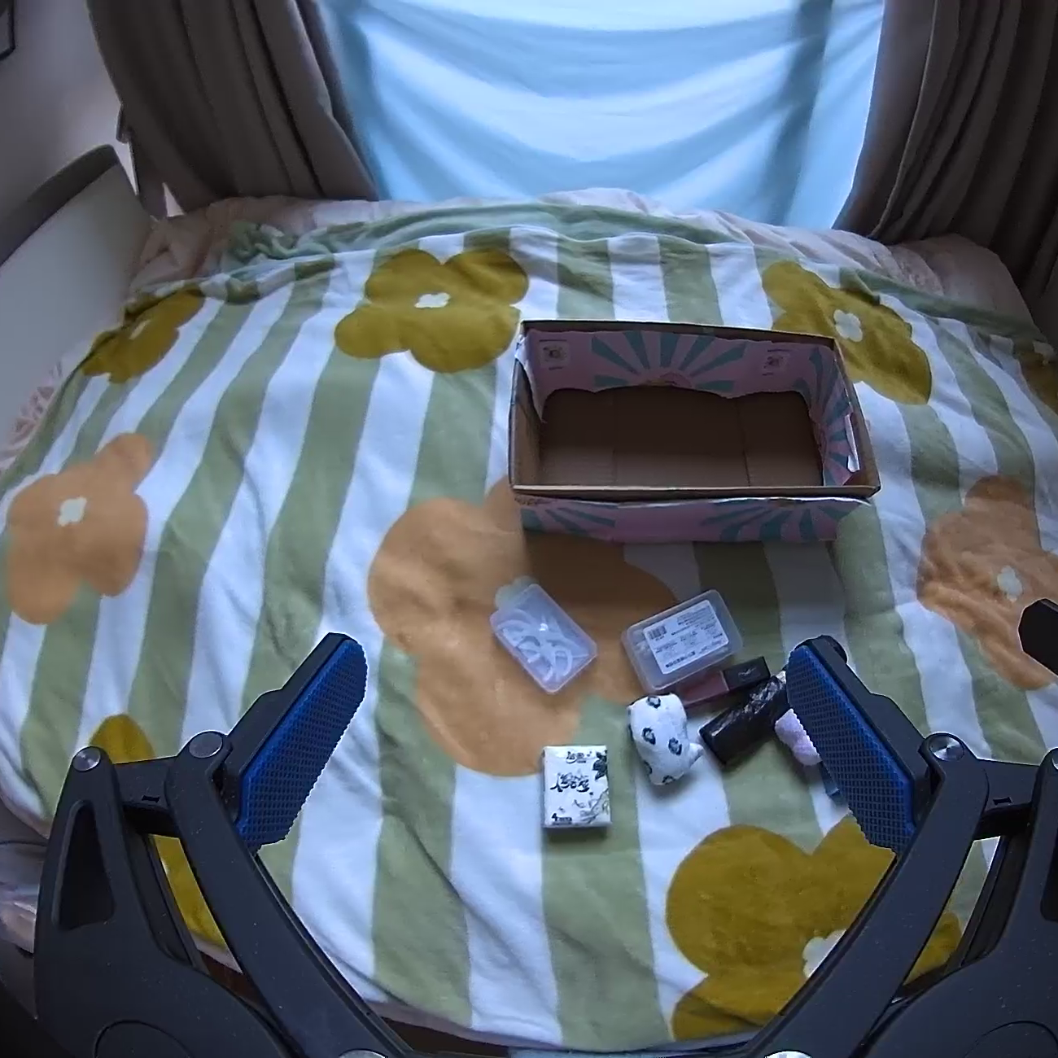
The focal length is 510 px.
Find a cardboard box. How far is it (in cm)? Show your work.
Location: (643, 431)
Opposite edges: (692, 540), (697, 325)
Apparent size = √((697 - 692)² + (540 - 325)²) = 215 px
True size ≈ 20.3 cm
Depth = focal length × true size / apparent size = 510 × 20.3 / 215 = 48.2 cm
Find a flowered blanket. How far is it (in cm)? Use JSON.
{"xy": [273, 465], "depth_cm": 46.7}
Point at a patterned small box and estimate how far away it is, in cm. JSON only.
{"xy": [575, 773], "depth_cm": 32.2}
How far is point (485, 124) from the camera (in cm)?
79.6
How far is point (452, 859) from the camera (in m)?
0.283
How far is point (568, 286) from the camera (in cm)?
63.3
